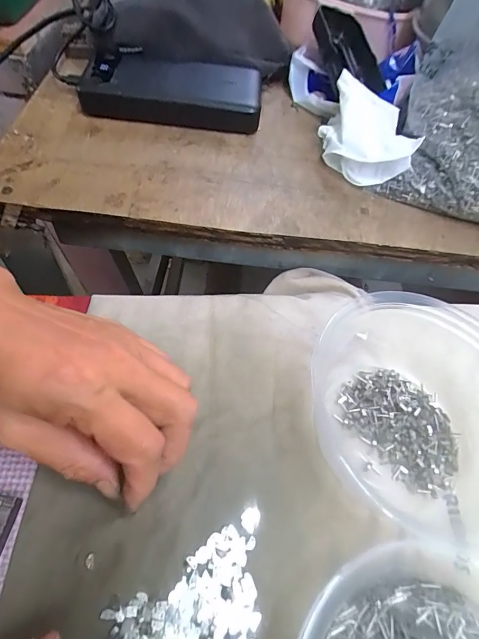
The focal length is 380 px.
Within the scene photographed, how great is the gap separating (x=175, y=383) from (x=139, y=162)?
0.688 feet

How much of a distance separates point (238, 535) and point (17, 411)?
0.123 metres

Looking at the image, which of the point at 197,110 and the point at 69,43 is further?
the point at 69,43

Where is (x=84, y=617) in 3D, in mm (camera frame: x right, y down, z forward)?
(-71, 136, 173)

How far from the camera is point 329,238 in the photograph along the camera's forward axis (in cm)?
28.2

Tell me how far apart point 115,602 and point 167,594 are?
2.4 centimetres

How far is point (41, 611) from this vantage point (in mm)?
173

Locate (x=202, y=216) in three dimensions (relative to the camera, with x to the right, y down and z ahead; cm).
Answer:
(-2.7, -7.6, 27.8)

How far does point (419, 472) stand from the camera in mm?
225

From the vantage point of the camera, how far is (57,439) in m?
0.166

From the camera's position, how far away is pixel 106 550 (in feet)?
0.610

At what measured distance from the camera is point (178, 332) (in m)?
0.257

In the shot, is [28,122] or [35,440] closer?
[35,440]

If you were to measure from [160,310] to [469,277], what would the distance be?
274 millimetres

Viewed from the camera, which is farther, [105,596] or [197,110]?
[197,110]

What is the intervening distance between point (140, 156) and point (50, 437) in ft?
0.783

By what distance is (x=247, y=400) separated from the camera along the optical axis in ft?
0.765

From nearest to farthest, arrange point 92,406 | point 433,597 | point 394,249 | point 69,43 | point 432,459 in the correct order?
1. point 92,406
2. point 433,597
3. point 432,459
4. point 394,249
5. point 69,43

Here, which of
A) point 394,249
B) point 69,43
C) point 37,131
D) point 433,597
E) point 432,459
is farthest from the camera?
point 69,43

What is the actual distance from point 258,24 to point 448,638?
0.478 metres

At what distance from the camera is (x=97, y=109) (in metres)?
0.327

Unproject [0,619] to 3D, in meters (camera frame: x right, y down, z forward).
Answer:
(-0.107, 0.134, 0.169)

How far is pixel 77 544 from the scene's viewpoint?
186 mm
